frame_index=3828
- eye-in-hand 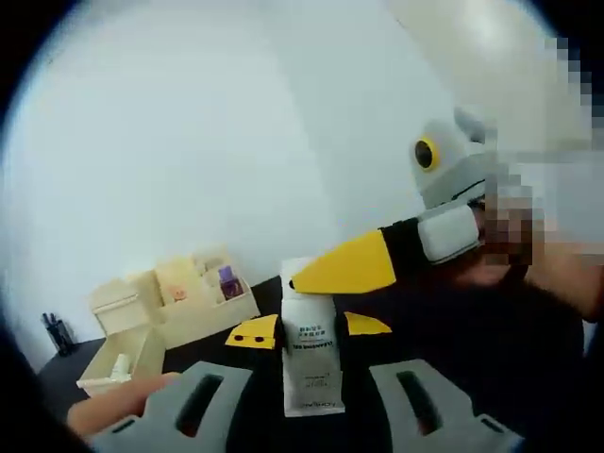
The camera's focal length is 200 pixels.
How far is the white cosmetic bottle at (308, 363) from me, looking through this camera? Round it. approx. 0.09m
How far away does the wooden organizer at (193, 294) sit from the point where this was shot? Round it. approx. 0.38m
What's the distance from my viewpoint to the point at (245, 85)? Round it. approx. 0.57m
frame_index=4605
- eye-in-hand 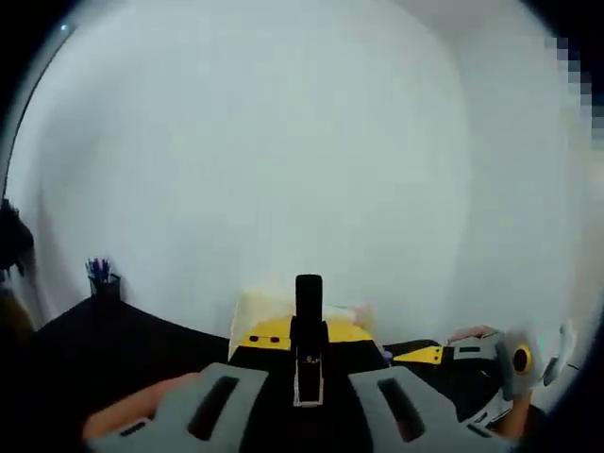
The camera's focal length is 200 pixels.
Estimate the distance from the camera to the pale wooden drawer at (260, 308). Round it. approx. 0.39m
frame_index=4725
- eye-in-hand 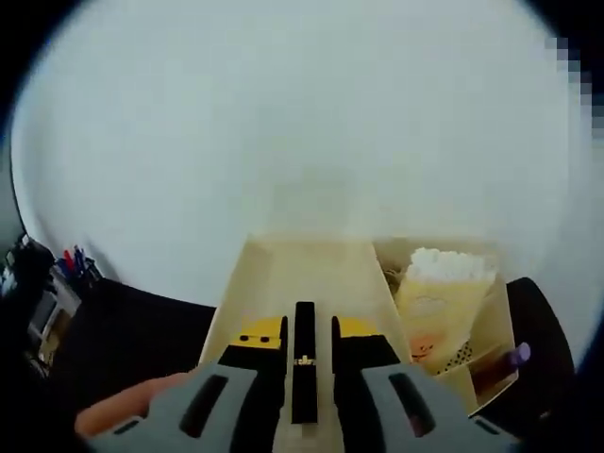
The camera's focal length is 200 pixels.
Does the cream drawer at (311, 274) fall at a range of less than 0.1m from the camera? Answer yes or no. no
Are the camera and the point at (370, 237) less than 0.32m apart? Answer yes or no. yes
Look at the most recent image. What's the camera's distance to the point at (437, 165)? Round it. approx. 0.16m
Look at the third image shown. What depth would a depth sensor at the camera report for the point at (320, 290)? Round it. approx. 0.16m
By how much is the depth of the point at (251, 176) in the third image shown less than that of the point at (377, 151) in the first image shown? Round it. 0.31m
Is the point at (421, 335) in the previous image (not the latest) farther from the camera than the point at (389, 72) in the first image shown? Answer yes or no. yes
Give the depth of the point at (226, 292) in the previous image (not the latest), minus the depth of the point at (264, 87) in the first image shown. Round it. -0.19m
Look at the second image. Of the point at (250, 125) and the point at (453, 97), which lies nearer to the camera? the point at (250, 125)
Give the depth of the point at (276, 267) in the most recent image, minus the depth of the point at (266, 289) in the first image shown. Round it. -0.33m
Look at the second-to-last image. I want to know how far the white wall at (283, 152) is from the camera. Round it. approx. 0.42m
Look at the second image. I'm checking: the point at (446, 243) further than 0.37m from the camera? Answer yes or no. yes
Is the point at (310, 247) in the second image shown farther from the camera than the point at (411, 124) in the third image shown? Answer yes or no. yes
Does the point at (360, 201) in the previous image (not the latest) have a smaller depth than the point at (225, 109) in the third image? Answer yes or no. no
